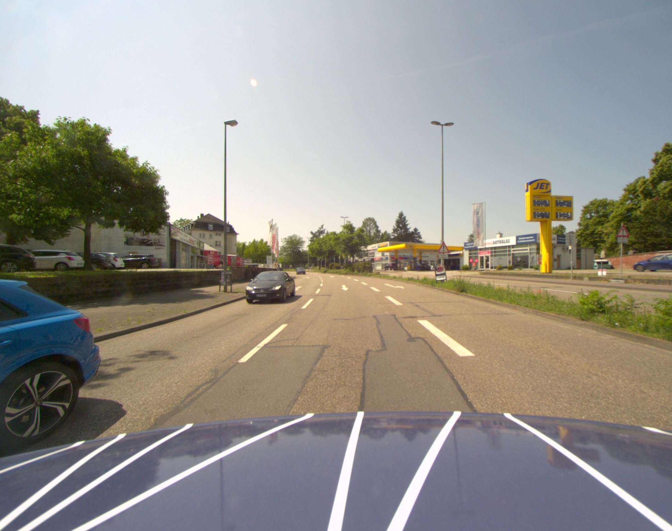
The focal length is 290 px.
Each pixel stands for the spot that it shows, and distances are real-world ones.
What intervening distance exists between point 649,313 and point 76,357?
8988 millimetres

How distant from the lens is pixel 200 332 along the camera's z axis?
796 centimetres

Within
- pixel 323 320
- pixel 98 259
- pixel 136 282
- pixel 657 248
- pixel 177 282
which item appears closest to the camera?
pixel 323 320

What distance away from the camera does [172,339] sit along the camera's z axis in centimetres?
723

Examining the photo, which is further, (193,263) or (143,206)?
(193,263)

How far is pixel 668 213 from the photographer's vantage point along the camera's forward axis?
32911mm

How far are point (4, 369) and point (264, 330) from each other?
17.4ft

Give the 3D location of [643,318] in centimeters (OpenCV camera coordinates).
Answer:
(691, 120, 578)

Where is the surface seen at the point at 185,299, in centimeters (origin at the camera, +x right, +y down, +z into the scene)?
(-728, 168, 1475)

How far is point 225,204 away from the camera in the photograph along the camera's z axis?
17.4m

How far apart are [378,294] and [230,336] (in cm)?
1016

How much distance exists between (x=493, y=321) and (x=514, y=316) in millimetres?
1344

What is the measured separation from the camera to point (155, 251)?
35639 millimetres

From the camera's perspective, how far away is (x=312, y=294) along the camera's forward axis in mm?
17044

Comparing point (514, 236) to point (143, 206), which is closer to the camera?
point (143, 206)

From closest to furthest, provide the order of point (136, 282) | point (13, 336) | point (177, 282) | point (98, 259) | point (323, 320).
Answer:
1. point (13, 336)
2. point (323, 320)
3. point (136, 282)
4. point (177, 282)
5. point (98, 259)

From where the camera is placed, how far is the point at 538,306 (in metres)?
8.33

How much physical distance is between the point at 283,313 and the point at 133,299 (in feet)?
29.3

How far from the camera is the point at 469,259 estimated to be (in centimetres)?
4520

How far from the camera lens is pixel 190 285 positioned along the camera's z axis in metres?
19.9

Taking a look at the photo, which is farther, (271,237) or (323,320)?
(271,237)

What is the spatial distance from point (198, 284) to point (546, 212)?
27799 mm

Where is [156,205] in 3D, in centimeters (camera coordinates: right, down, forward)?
(-928, -310, 1591)
